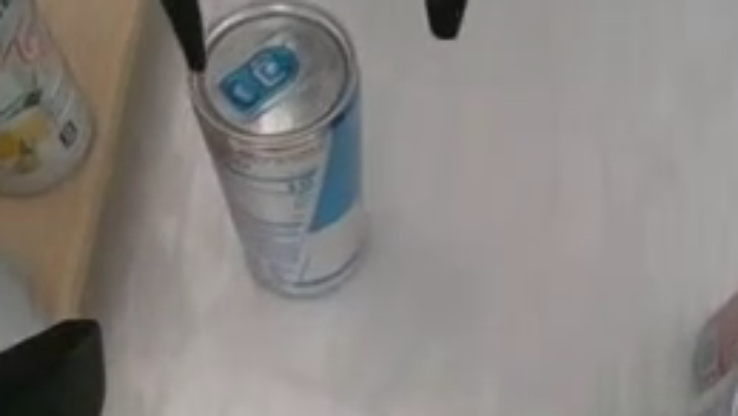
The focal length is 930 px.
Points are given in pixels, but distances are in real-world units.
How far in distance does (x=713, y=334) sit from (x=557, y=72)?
0.142 metres

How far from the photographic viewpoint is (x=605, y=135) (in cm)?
42.1

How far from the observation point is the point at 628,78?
1.425 ft

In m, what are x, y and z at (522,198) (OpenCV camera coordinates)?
(0.067, -0.004, 0.407)

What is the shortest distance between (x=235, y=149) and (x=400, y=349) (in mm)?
145

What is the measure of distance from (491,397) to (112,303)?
0.530 feet

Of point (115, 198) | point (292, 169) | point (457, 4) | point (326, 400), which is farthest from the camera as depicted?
point (115, 198)

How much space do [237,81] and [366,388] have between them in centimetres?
16.0

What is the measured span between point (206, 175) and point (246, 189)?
0.415 ft

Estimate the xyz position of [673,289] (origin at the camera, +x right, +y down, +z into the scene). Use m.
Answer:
(0.126, 0.034, 0.389)

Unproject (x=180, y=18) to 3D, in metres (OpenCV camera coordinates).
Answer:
(-0.047, -0.047, 0.228)

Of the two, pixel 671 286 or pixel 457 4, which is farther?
pixel 671 286

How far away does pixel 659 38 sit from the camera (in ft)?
1.456

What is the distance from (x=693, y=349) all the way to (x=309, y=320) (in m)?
0.156

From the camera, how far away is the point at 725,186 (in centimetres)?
41.0

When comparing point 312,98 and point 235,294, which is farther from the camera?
point 235,294

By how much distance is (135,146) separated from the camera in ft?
1.372

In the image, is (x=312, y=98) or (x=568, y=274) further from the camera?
(x=568, y=274)

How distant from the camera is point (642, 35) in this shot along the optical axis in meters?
0.445

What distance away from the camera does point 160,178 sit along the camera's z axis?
0.411 meters

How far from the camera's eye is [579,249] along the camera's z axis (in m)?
0.397

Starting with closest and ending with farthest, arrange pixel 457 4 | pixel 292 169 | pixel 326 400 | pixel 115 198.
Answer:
1. pixel 457 4
2. pixel 292 169
3. pixel 326 400
4. pixel 115 198

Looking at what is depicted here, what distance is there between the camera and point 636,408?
1.209 ft
